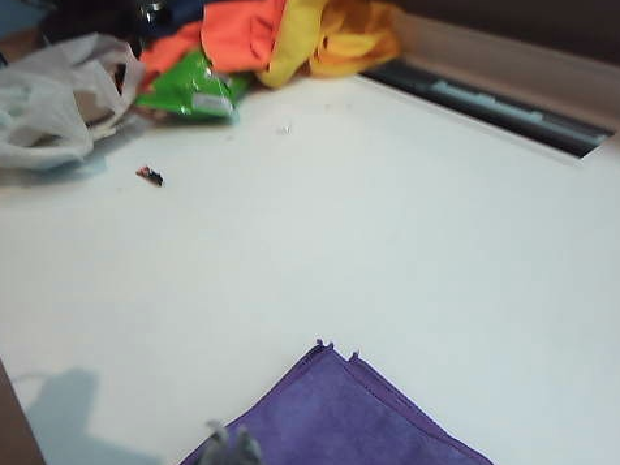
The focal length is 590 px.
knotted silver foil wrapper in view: False
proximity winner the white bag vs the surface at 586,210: The surface at 586,210
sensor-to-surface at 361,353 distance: 47.0 centimetres
